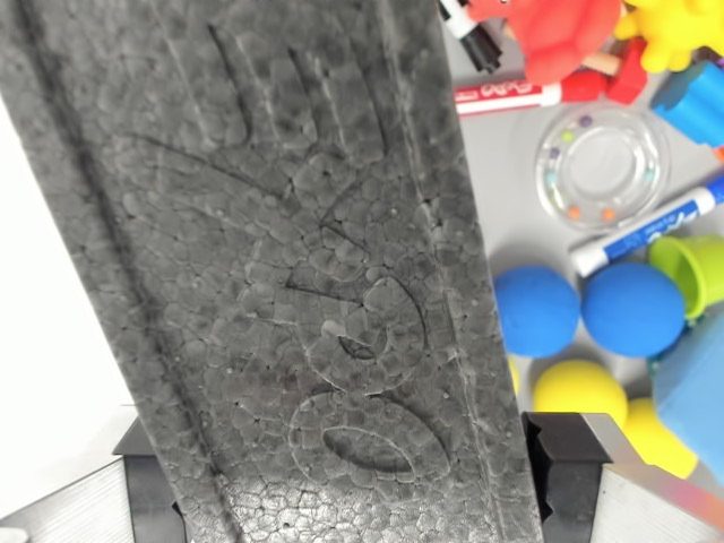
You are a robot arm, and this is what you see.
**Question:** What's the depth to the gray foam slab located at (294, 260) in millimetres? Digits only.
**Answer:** 72

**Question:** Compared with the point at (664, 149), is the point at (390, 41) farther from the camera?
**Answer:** no

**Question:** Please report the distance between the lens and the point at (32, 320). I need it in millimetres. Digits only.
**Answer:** 421

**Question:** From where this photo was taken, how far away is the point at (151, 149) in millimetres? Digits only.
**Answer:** 67

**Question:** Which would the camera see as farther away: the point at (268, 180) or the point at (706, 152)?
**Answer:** point at (706, 152)

